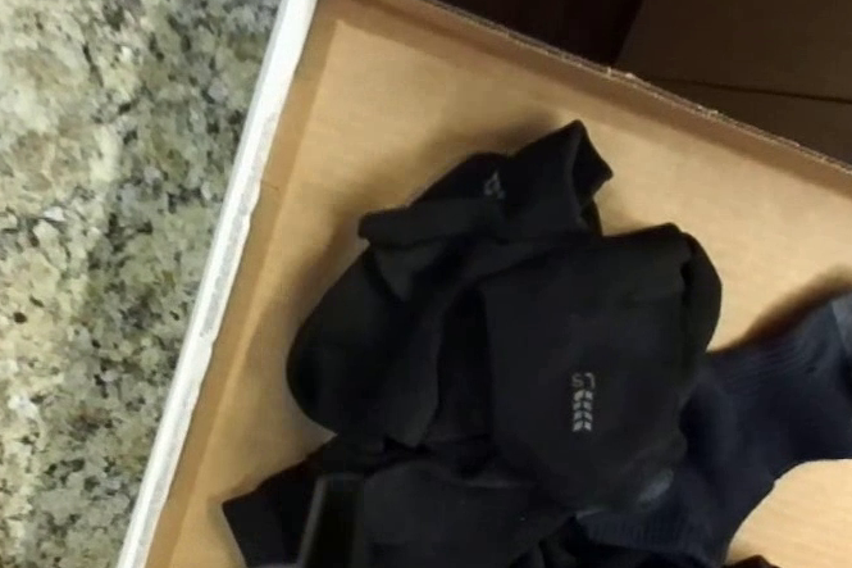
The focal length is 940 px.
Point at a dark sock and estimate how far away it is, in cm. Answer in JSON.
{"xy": [602, 312], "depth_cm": 37.5}
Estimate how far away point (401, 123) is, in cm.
37.7
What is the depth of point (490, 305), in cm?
36.5
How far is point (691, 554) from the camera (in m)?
0.424
